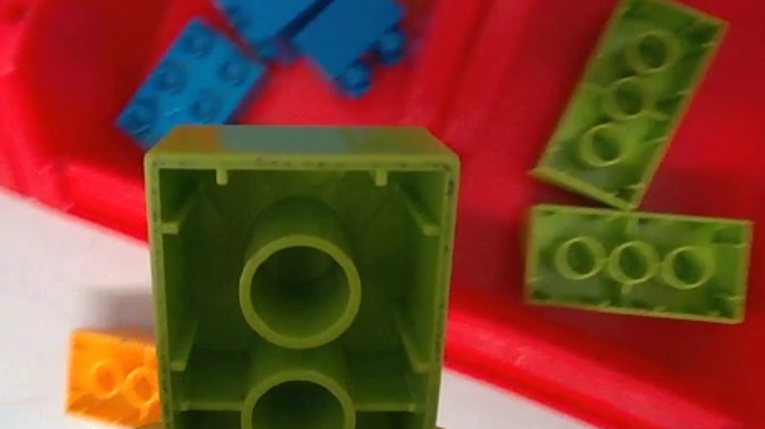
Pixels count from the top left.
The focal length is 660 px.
<question>8 centimetres of clearance, enough for the green lego at pixel <649, 265>?
(A) Yes (B) No</question>
<answer>A</answer>
<question>closest to cam between the green lego at pixel <649, 265> and the green brick at pixel <301, 240>?
(A) the green brick (B) the green lego</question>
<answer>A</answer>
<question>What's the overall length of the green lego at pixel <649, 265>?
(A) 3.4 centimetres (B) 6.5 centimetres</question>
<answer>B</answer>
